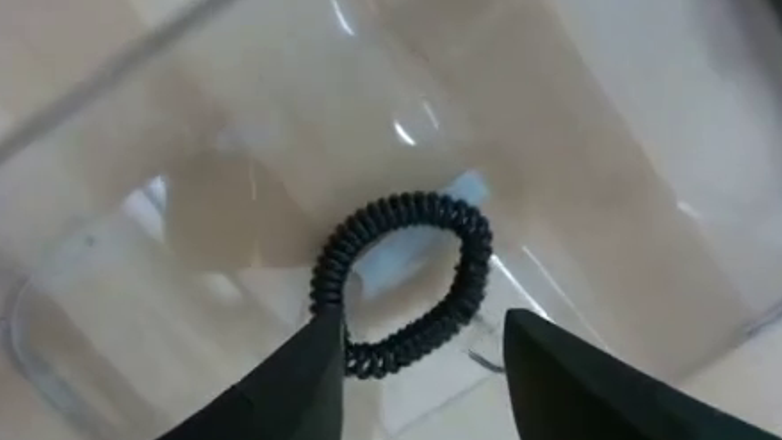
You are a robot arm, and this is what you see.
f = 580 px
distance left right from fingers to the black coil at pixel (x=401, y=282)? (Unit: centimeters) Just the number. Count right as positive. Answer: -0.4
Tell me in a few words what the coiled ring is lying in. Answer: A clear plastic container.
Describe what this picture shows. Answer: A black coiled ring, like a spiral hair tie, lies in a clear plastic container, with two dark gripper fingers reaching in from the bottom edge.
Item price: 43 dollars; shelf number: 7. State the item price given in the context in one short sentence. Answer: The item price is 43 dollars.
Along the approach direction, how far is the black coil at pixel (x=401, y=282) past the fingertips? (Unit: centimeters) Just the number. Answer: 6.9
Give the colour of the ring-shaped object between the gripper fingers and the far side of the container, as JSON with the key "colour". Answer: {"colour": "black"}
